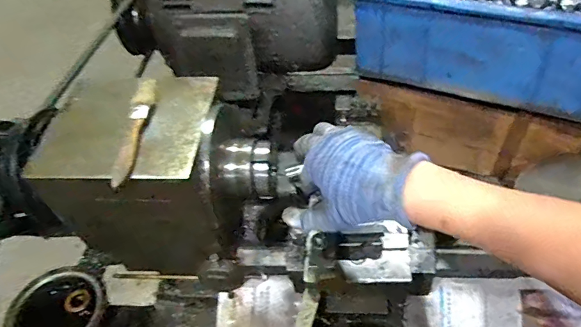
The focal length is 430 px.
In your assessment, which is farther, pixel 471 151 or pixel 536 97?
pixel 471 151

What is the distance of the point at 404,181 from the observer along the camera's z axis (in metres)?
0.331

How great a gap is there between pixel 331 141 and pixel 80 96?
14.31 inches

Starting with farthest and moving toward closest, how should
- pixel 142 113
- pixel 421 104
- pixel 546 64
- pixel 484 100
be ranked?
1. pixel 421 104
2. pixel 484 100
3. pixel 546 64
4. pixel 142 113

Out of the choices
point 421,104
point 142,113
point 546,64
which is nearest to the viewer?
point 142,113

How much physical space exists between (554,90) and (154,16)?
623mm

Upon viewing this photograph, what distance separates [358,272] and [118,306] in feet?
1.384

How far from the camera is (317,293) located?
1.492 feet

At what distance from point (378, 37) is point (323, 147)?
0.332 metres

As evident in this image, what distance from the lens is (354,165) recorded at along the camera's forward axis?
13.88 inches

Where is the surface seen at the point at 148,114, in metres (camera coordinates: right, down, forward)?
(-0.151, -0.051, 0.488)

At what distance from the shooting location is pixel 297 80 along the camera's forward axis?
97.8cm

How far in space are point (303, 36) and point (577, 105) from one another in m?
0.420

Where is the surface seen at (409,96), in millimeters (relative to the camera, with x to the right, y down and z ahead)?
(193, -106, 687)

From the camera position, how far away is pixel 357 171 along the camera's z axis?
0.349 meters

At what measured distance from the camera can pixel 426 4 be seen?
0.565 metres

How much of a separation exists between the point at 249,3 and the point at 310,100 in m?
0.318

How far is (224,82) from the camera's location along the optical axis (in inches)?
27.81

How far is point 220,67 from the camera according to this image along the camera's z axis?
2.295 feet

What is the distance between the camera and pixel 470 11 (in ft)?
1.748

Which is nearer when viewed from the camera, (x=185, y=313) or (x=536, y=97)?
(x=536, y=97)

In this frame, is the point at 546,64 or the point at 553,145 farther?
the point at 553,145

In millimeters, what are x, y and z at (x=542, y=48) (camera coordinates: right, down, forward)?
(317, -144, 526)
